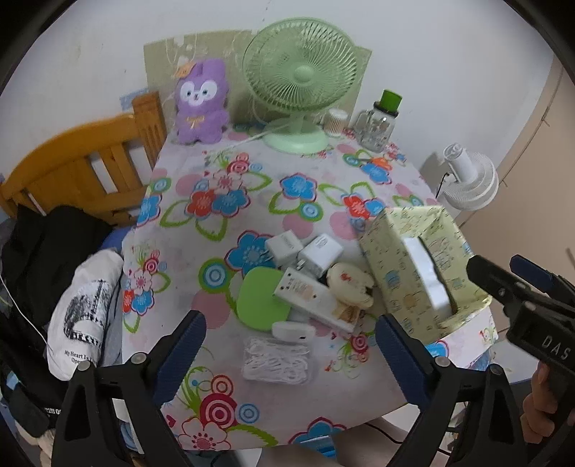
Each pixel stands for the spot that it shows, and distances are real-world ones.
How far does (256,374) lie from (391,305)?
0.21 meters

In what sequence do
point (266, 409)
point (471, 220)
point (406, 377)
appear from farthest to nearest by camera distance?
point (471, 220) > point (266, 409) > point (406, 377)

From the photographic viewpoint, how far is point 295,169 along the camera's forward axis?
1.519 feet

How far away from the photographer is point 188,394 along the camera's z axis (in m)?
0.22

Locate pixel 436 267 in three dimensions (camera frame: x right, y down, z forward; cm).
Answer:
(28.9, 3.2, 36.5)

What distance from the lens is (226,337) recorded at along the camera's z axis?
272mm

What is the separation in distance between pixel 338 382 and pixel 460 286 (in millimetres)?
266

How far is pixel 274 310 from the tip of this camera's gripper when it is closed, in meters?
0.17

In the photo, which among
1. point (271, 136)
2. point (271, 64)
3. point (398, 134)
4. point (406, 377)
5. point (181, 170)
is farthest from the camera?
point (398, 134)

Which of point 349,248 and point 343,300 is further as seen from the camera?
point 349,248

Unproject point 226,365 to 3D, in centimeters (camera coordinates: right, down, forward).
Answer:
(-8.2, 14.9, 25.3)

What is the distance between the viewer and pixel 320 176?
0.46 meters

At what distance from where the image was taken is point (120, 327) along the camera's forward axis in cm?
38.9

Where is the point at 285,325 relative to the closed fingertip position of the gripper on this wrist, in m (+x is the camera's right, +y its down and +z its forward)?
(-0.004, 0.055, 0.125)

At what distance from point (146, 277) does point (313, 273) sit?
26.7cm

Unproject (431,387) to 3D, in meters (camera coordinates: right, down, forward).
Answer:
(0.052, 0.050, 0.057)

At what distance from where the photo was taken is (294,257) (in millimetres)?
339

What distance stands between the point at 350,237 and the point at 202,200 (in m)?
0.28

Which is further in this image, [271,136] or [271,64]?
[271,136]

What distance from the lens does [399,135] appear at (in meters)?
0.68

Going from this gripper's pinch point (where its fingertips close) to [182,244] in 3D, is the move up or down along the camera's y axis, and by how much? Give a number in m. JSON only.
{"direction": "up", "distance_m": 0.045}

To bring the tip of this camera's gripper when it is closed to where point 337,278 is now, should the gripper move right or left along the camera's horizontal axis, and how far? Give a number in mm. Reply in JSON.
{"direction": "right", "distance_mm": 69}

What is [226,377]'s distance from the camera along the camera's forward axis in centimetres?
24.4

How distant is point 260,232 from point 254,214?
1.58 inches

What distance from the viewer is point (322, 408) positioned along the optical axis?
23.6 cm

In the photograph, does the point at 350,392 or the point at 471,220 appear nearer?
the point at 350,392

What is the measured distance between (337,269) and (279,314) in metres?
0.11
